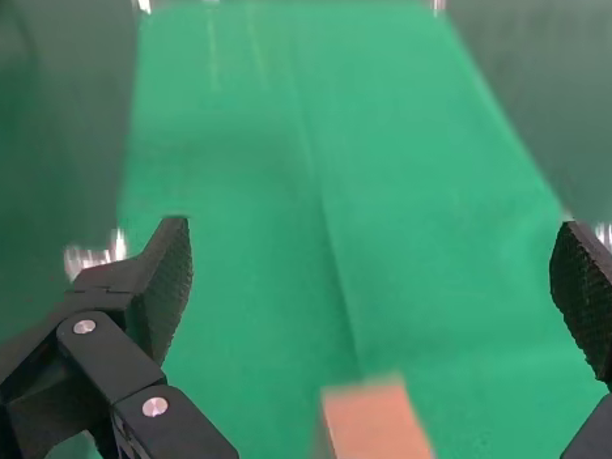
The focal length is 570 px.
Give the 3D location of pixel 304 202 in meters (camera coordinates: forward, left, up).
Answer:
(0.775, 0.001, 0.038)

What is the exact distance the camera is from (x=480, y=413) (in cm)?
57.9

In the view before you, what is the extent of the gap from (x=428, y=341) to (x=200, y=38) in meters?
0.716

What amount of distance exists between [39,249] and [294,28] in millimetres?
876

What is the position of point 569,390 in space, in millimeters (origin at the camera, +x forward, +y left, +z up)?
(591, -278, -169)

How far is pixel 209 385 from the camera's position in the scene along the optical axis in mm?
604

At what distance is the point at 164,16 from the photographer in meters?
1.107

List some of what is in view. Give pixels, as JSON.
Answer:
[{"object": "box", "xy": [375, 425]}]

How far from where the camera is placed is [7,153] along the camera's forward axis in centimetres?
171.2

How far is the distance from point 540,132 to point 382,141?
111.7 cm

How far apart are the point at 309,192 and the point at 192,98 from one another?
0.286m

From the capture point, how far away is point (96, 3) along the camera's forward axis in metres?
2.302

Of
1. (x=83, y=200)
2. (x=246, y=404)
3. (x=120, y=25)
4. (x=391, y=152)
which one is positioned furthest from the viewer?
(x=120, y=25)

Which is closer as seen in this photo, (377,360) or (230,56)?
(377,360)

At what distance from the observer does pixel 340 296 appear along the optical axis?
67.6 cm

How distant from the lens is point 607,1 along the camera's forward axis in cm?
234.1

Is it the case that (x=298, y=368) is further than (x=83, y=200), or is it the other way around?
(x=83, y=200)

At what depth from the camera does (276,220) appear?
2.471ft
